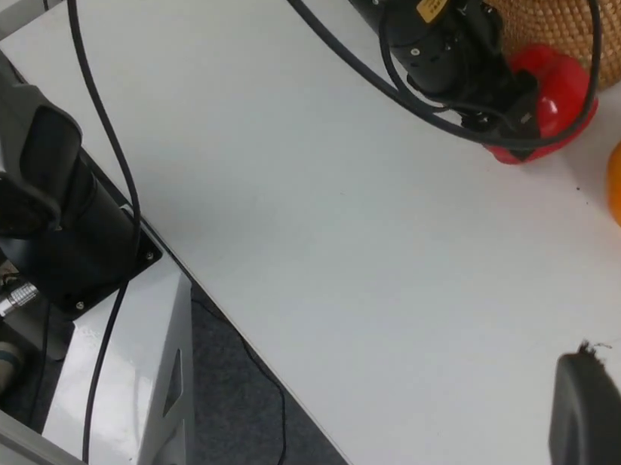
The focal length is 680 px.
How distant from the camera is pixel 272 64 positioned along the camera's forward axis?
0.75 metres

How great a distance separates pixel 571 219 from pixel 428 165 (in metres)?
0.14

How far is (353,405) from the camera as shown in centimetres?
49.0

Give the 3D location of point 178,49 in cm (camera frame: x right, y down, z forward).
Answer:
(-15.4, -21.5, 81.9)

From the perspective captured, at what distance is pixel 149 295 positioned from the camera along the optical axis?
0.61m

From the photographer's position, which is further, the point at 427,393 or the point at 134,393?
the point at 134,393

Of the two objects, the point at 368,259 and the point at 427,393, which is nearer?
the point at 427,393

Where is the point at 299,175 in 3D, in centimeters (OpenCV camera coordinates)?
(-1.0, -5.4, 64.1)

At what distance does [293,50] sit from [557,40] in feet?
0.99

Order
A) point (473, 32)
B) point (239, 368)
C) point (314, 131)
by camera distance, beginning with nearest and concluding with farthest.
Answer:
point (473, 32) < point (314, 131) < point (239, 368)

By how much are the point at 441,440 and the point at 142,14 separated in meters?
0.67

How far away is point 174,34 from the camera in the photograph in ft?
2.76

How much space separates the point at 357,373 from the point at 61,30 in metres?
0.65

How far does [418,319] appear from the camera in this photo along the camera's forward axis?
0.52 m

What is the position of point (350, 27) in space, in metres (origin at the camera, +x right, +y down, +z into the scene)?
(0.044, -0.225, 0.751)

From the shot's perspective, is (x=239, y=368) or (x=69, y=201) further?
(x=239, y=368)

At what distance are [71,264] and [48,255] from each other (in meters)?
0.02

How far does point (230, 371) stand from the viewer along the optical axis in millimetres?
1492

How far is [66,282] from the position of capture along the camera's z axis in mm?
592

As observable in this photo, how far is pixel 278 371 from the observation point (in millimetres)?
524

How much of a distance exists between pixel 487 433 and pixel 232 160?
36.3 cm

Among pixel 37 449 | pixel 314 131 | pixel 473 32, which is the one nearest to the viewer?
pixel 37 449

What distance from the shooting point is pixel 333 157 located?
0.64 meters
